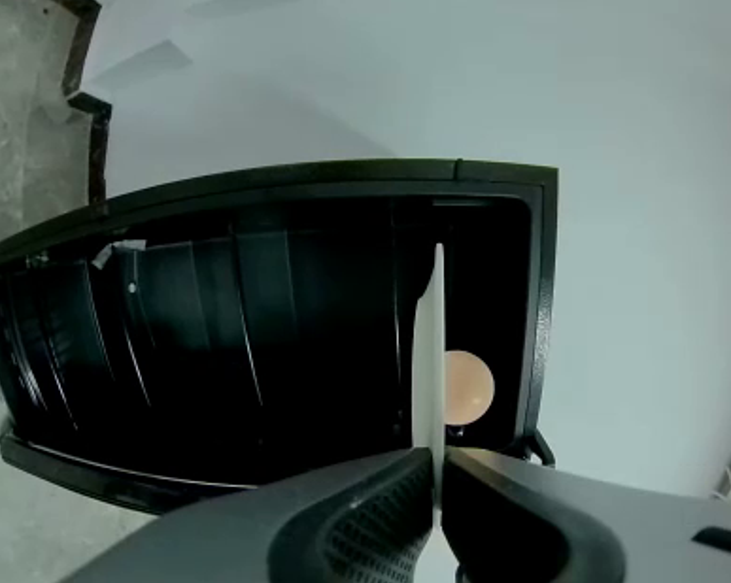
**Question:** From the camera, how far is the spot at pixel (x=274, y=180)? Round it. Answer in a sentence.
**Answer:** The depth is 28 cm.

**Question:** Quick one: depth of the spot at pixel (x=488, y=176)? Round it. Tell me briefly.
**Answer:** 26 cm from the camera.

**Question:** Can you tell how far the spot at pixel (x=429, y=166) is from the camera? Round it. Tell me briefly.
**Answer:** Depth: 27 cm.

**Question:** Compute the depth of the spot at pixel (x=246, y=182) in camera coordinates. Round it. Answer in a sentence.
**Answer:** The depth is 28 cm.

**Question:** Report the point-to-point distance between the spot at pixel (x=246, y=182) and the spot at pixel (x=488, y=176). Round it. Tell me briefly.
**Answer:** About 24 cm apart.

**Question:** Estimate depth: the spot at pixel (x=320, y=170). Round it. Answer in a sentence.
**Answer:** The spot at pixel (x=320, y=170) sits about 27 cm away.

**Question:** distance camera the spot at pixel (x=531, y=280)
Round it. Tell me briefly.
**Answer:** Maybe 27 cm.

